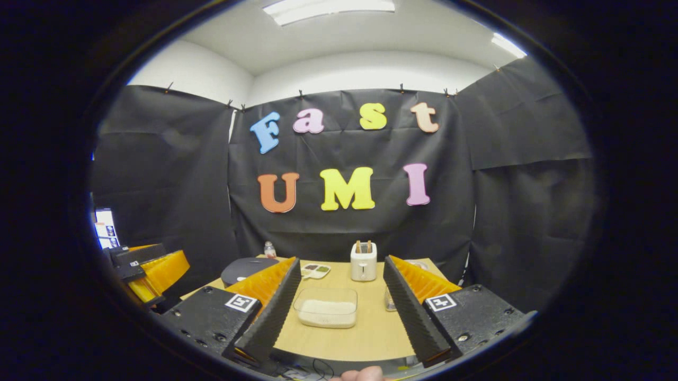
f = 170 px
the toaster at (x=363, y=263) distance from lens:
71.8 cm
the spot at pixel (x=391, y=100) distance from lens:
114.2 cm
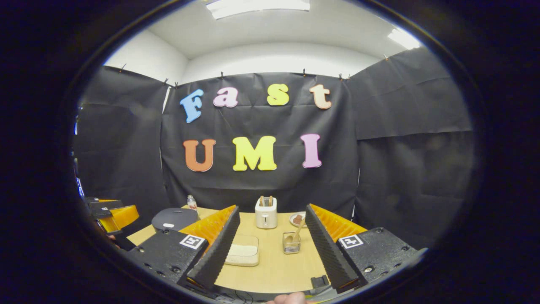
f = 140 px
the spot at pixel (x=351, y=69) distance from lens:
129.7 cm
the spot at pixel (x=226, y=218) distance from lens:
11.4 cm
